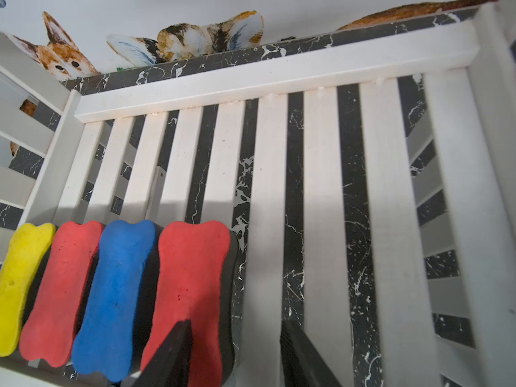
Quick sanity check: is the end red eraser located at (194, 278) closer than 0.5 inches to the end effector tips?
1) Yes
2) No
2
